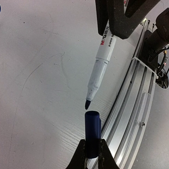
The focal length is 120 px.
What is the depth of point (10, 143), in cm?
14.5
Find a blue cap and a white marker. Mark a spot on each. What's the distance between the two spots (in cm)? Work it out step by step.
Blue cap: pixel (92, 135), depth ≈ 8.5 cm
White marker: pixel (99, 67), depth ≈ 7.8 cm
Gap in the image plane ≈ 5.1 cm
Depth gap = 8.5 − 7.8 = 0.7 cm
Distance = √(gap in the image plane² + depth gap²) = √(5.1² + 0.7²) = 5.1 cm
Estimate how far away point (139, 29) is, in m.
0.438
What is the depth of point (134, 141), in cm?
21.4
